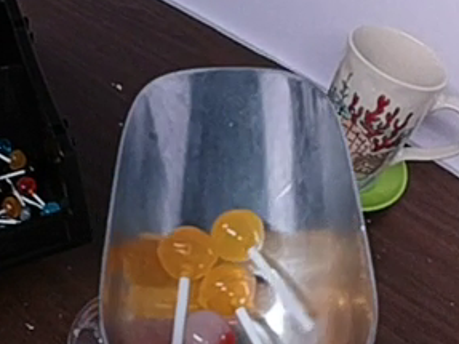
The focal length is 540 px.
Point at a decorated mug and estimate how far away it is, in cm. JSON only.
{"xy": [394, 103], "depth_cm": 41.9}
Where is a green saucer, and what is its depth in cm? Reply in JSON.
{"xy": [387, 191], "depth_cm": 50.7}
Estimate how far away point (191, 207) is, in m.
0.146
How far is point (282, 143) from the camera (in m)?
0.155
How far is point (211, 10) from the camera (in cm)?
67.8
